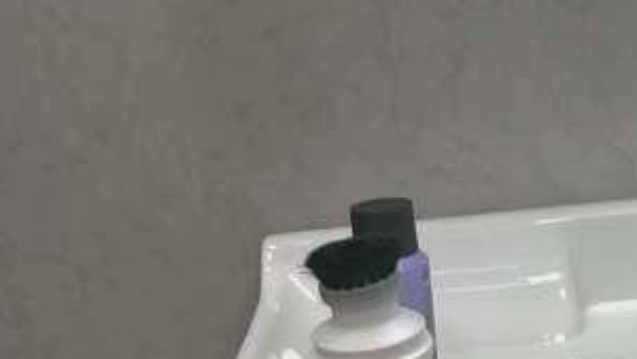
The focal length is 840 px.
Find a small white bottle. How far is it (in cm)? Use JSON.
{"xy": [372, 355], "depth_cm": 25.2}
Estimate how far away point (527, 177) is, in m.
0.597
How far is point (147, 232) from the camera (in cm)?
62.1
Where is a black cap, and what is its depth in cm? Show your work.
Pixel: (381, 217)
Endpoints: (353, 227), (415, 227)
Span in the image = 415 - 353 = 62 px
Actual span ≈ 3.1 cm
Depth = focal length × actual span / span in the image = 840 × 3.1 / 62 = 42.0 cm
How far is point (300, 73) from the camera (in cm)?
59.0
